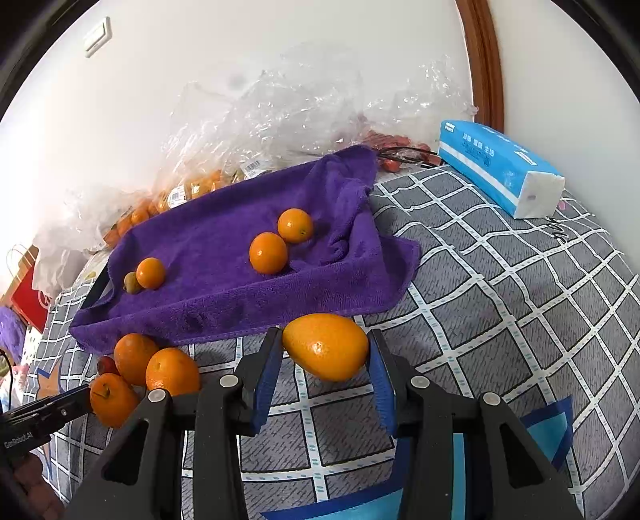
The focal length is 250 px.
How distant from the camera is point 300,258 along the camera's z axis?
0.201m

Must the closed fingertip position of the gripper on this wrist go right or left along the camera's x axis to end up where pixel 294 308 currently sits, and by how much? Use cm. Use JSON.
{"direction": "left", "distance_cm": 2.0}

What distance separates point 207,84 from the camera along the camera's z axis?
324 mm

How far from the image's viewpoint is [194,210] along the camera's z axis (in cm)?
30.0

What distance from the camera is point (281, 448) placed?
0.102 m

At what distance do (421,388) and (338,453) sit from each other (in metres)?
0.062

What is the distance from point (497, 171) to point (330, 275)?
201mm

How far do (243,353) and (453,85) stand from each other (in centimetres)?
46.6

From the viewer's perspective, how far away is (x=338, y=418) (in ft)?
0.364

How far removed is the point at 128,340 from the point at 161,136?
0.451m

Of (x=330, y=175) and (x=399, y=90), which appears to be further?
(x=399, y=90)

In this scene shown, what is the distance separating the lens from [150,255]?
0.282 m

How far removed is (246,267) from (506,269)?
213 millimetres

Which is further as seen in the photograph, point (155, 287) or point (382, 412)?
point (155, 287)

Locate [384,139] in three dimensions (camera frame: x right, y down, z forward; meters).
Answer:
(0.090, -0.201, 0.326)

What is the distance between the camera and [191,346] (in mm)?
163

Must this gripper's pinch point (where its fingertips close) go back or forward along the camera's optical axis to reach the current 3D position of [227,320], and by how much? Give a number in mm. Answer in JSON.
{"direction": "forward", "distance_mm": 23}

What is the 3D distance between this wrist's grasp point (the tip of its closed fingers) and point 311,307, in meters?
0.029

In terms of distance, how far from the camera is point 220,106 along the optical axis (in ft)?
1.040

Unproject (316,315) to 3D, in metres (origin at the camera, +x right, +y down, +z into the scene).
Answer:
(-0.004, 0.020, 0.114)

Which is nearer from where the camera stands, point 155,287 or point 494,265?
point 494,265

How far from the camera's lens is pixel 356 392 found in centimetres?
12.0

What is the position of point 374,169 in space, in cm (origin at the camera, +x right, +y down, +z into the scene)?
(6.3, -13.2, 29.0)

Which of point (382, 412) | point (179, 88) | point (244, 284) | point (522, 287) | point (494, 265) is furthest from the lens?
point (179, 88)

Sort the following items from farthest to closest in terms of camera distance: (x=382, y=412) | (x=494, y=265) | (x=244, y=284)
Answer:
(x=244, y=284), (x=494, y=265), (x=382, y=412)

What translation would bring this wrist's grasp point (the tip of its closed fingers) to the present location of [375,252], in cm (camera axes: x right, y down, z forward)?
(2.9, -4.9, 1.6)

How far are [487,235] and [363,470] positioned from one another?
0.619 feet
